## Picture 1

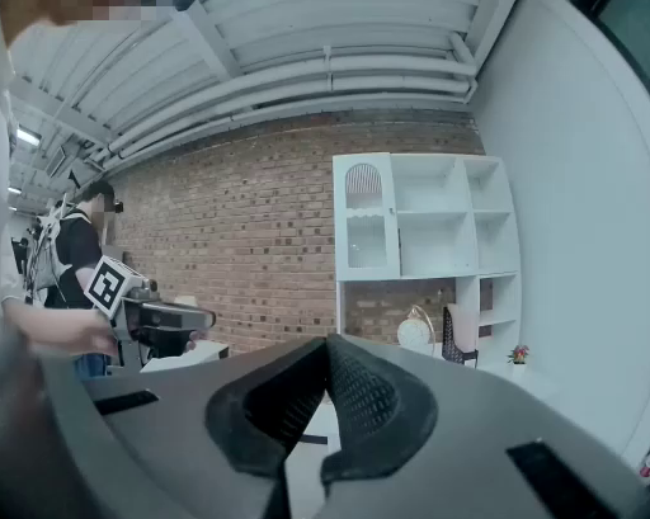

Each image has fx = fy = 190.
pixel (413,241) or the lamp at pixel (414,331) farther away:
Pixel (413,241)
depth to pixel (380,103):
1227 millimeters
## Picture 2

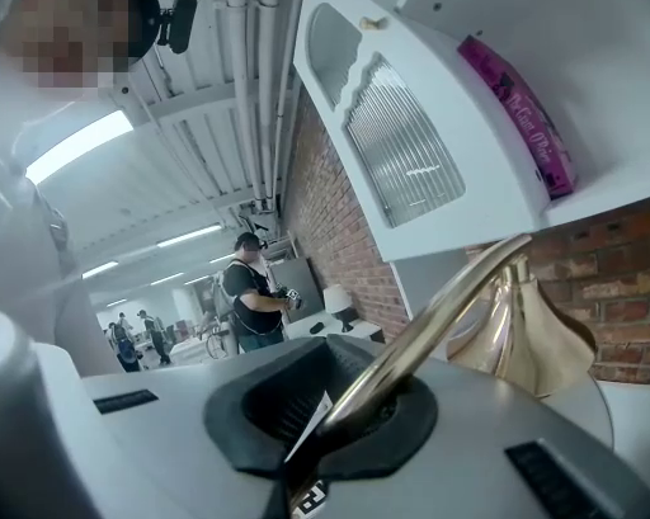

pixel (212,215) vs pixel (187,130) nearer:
Pixel (187,130)
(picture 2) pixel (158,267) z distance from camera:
3191 millimeters
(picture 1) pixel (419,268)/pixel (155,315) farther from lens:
Pixel (419,268)
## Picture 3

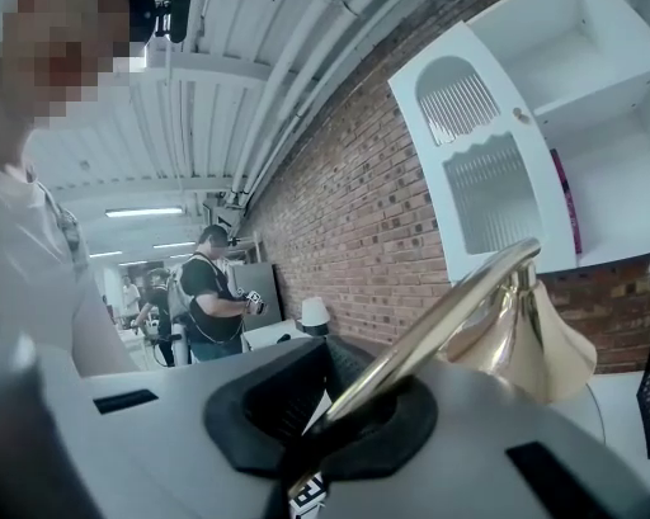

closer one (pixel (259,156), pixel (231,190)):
Pixel (259,156)
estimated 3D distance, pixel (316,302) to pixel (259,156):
1544 millimeters
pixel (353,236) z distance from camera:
1230 millimeters
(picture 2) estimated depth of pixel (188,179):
2144 millimeters
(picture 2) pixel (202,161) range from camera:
1968 millimeters
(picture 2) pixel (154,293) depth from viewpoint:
3216 millimeters
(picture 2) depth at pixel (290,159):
2017 millimeters
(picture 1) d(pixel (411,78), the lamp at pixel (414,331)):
1555 millimeters
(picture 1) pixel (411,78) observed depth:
903 millimeters
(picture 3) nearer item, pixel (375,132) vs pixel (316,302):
Pixel (375,132)
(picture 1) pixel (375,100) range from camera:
1217 millimeters
